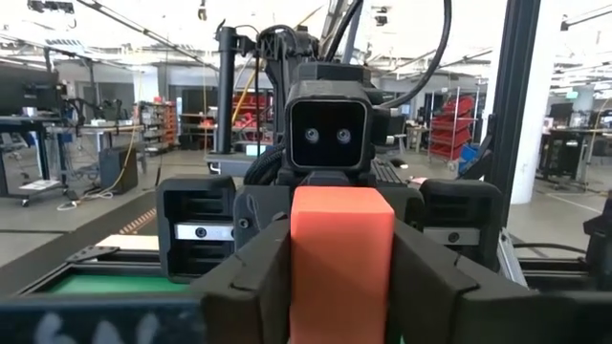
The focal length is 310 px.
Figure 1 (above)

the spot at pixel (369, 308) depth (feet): 0.3
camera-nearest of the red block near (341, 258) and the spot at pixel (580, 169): red block near (341, 258)
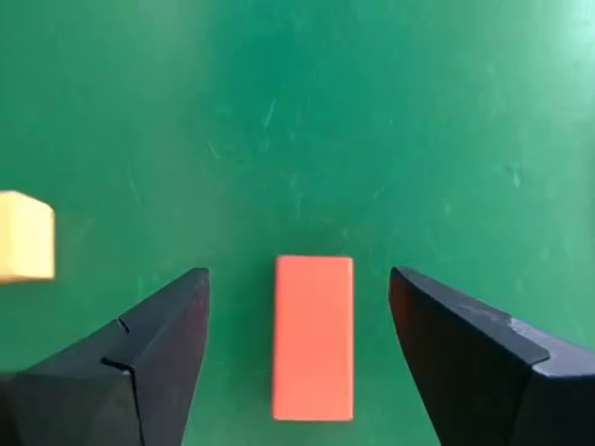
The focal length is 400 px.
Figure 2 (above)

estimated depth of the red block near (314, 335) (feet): 0.5
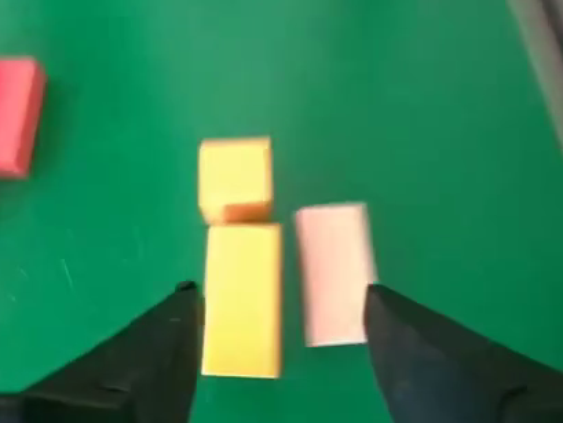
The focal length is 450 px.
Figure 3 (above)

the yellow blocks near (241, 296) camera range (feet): 0.6
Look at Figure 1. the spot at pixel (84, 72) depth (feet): 15.2
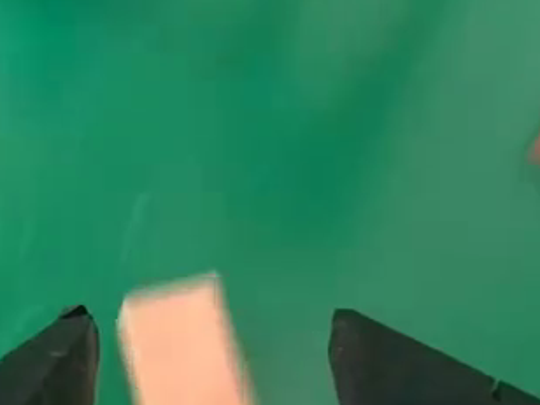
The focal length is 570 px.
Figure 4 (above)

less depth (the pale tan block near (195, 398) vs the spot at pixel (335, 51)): pale tan block near (195, 398)
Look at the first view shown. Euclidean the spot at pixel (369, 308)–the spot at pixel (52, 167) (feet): 15.4
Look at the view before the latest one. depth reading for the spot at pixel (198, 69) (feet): 0.8
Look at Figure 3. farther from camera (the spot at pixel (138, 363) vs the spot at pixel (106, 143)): spot at pixel (106, 143)
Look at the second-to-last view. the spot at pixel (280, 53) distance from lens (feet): 0.8
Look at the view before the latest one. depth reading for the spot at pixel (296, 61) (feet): 0.8
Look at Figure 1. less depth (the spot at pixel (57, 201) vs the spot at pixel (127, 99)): spot at pixel (57, 201)
